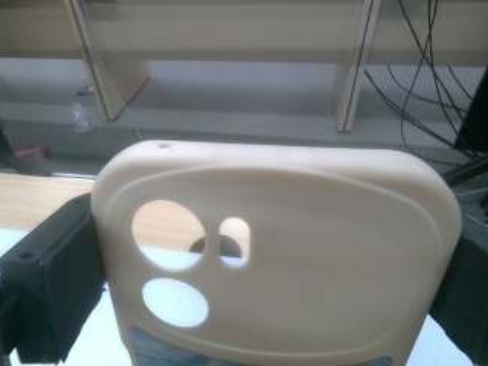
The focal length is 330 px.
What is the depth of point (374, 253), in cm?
7.3
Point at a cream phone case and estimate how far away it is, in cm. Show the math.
Position in the image: (295, 260)
Endpoints: (104, 253), (452, 253)
Span in pixels = 452 - 104 = 348 px
True span ≈ 8.2 cm
Depth = focal length · true span / span in pixels = 330 · 8.2 / 348 = 7.8 cm
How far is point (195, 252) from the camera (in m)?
0.306
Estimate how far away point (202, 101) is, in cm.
187.7
